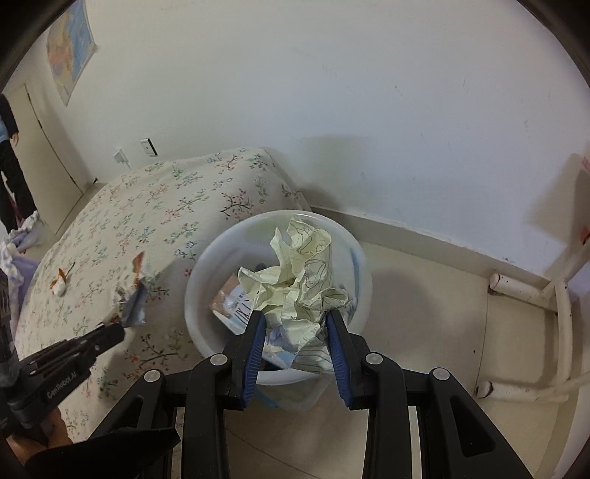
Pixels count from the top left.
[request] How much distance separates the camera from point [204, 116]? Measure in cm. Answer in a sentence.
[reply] I'd say 49.7 cm.
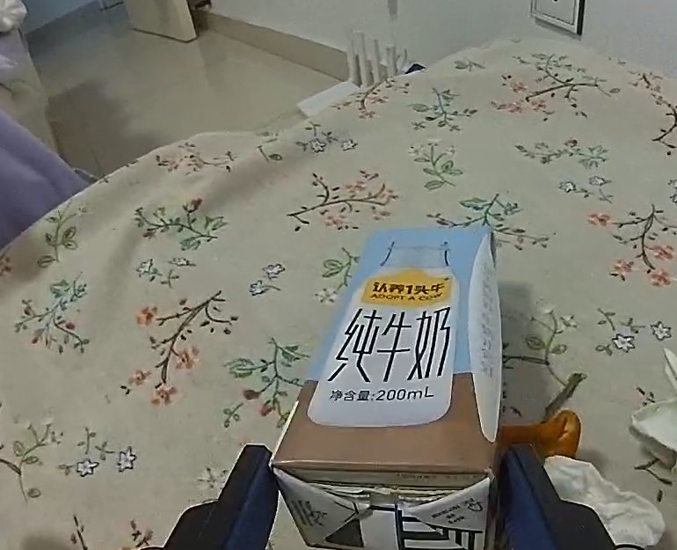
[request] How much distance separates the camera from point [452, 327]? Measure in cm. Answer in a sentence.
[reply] I'd say 13.7 cm.
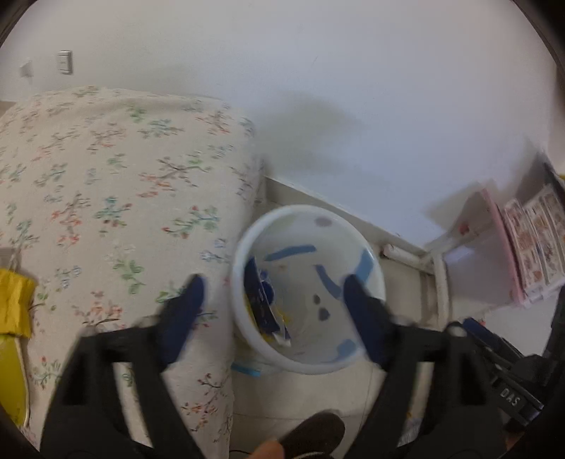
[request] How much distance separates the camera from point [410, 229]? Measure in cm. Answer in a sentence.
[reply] I'd say 61.6 cm.
